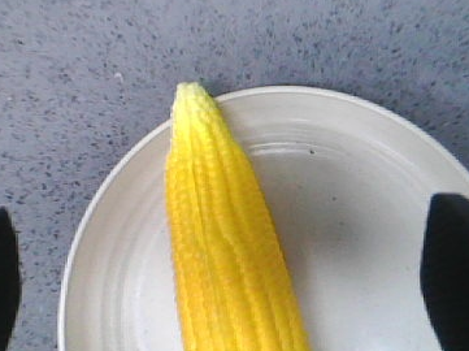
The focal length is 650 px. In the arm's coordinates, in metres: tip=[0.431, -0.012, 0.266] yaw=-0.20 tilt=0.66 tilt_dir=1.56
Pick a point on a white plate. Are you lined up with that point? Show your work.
White plate: at (351, 174)
Spot straight below the gripper: (264, 252)
Error right in the image ≈ 0.039 m
Error up in the image ≈ 0.035 m
Image right, in the arm's axes = (cos(yaw), sin(yaw)) = (cos(-0.20), sin(-0.20)) = (0.980, -0.199)
Image up, in the arm's axes = (-sin(yaw), cos(yaw)) = (0.199, 0.980)
Move = error right × image right + error up × image up = 0.039 × (0.980, -0.199) + 0.035 × (0.199, 0.980) = (0.045, 0.027) m
New position = tip + move = (0.431, -0.012) + (0.045, 0.027) = (0.476, 0.015) m
Length of the move = √(0.045² + 0.027²) = 0.052 m
Lined up (within 0.02 m)? 0.052 ≥ 0.02, so no
